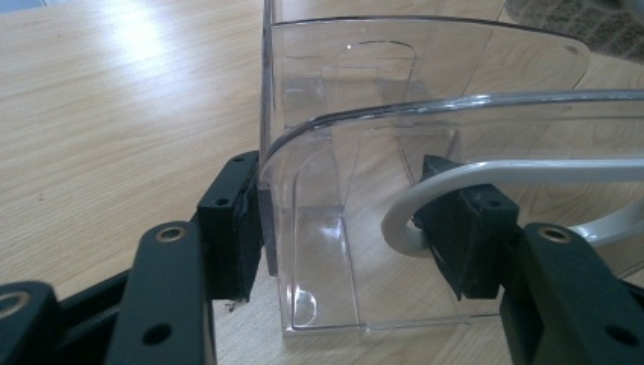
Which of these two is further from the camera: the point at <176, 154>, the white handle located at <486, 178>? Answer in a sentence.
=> Checking the point at <176, 154> against the white handle located at <486, 178>, the farther from the camera turns out to be the point at <176, 154>.
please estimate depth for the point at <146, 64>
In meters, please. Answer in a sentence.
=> The depth of the point at <146, 64> is 0.314 meters.
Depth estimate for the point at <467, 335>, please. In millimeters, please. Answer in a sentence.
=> Relative to the camera, the point at <467, 335> sits at a depth of 177 millimeters.
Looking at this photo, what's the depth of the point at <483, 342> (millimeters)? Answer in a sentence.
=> The point at <483, 342> has a depth from the camera of 175 millimeters.
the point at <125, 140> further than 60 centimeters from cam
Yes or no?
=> no
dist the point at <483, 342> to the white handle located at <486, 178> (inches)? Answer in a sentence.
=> The distance of the point at <483, 342> from the white handle located at <486, 178> is about 5.2 inches.
